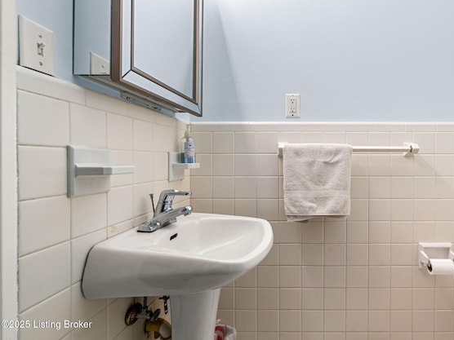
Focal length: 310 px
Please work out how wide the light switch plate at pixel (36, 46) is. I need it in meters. 0.083 meters
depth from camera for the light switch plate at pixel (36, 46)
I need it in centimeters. 69.2 centimeters
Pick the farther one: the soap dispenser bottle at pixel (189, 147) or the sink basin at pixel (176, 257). the soap dispenser bottle
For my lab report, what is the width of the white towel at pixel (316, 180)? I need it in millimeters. 326 millimeters
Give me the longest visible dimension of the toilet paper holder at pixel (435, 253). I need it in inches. 6.2 inches
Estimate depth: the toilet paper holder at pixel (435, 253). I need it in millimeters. 1425 millimeters
